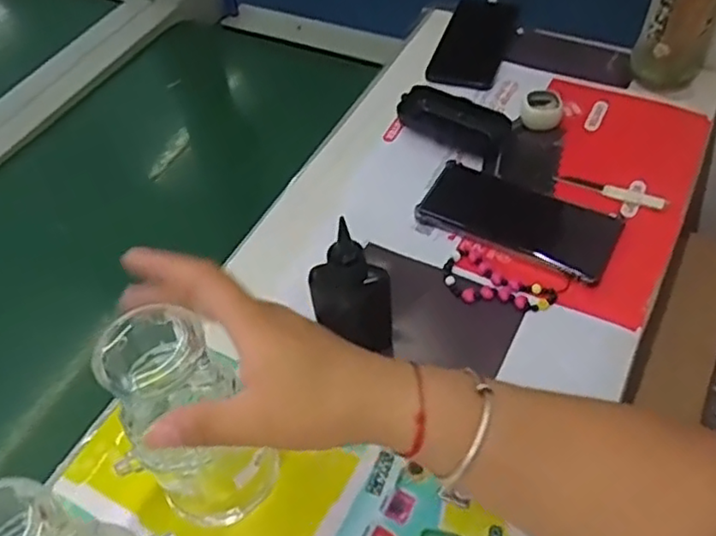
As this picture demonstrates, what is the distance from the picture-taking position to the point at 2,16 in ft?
3.409

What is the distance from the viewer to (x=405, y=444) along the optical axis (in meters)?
0.323

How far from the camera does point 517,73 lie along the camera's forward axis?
716 millimetres

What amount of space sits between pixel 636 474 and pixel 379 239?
30.2 cm

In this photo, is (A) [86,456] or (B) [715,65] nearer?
(A) [86,456]

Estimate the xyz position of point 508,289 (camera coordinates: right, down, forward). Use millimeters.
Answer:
(122, 17, 535)

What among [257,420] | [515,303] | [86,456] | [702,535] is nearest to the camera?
[257,420]

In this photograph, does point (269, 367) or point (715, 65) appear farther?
point (715, 65)

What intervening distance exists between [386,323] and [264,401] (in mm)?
196

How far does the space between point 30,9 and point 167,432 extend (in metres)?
1.010

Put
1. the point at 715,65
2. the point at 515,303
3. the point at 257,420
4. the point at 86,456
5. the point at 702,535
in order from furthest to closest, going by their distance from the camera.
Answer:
the point at 715,65, the point at 515,303, the point at 86,456, the point at 702,535, the point at 257,420

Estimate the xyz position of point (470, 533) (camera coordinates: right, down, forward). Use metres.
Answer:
(0.073, 0.173, 0.428)

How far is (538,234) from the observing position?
24.06 inches

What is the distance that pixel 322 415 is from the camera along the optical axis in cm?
31.3

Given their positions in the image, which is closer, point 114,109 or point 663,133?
point 663,133

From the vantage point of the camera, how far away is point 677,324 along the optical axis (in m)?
0.630

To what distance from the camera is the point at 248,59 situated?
0.853 m

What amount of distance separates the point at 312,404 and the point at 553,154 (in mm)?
421

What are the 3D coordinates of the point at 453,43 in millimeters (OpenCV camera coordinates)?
(108, -253, 739)

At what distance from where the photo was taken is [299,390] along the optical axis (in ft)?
1.029

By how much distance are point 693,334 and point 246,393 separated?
1.609 feet

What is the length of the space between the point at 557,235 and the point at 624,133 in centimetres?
12.9

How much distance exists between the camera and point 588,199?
59.4 centimetres
